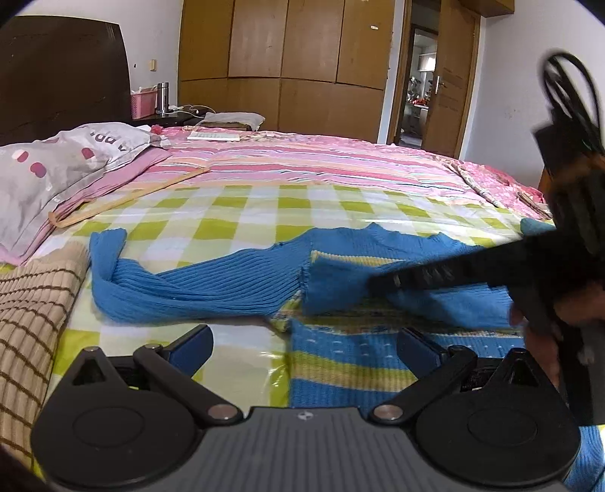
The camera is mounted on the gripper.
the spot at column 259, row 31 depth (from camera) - 1.6 m
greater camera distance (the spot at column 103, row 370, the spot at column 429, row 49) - the spot at column 429, row 49
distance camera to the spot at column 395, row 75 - 2.2 m
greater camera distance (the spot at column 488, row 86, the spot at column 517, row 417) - the spot at column 488, row 86
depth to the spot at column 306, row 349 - 0.2 m
